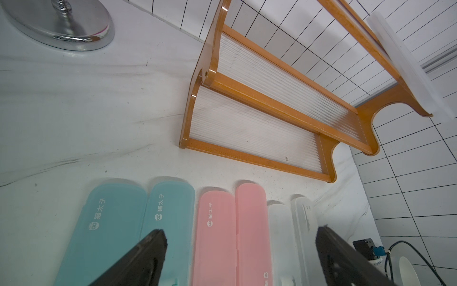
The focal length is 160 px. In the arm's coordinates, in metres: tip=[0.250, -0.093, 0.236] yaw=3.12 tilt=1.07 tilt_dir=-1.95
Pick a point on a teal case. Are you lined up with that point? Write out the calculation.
Teal case: pixel (169, 215)
Where the gripper would land if it went straight down: (163, 235)
Offset right in the picture ≈ -0.001 m
Offset up in the picture ≈ 0.028 m
Picture right, in the arm's axes = (cos(yaw), sin(yaw)) = (cos(3.12), sin(3.12)) = (-1.000, 0.022)
Picture up, in the arm's axes = (-sin(yaw), cos(yaw)) = (-0.022, -1.000)
Move = offset right × picture right + offset up × picture up = -0.001 × (-1.000, 0.022) + 0.028 × (-0.022, -1.000) = (0.000, -0.028) m
Target = tip + move = (0.250, -0.093) + (0.000, -0.028) = (0.250, -0.121) m
Distance to move = √(0.000² + (-0.028)²) = 0.028 m
Lined up (within 0.02 m)? 0.028 ≥ 0.02, so no
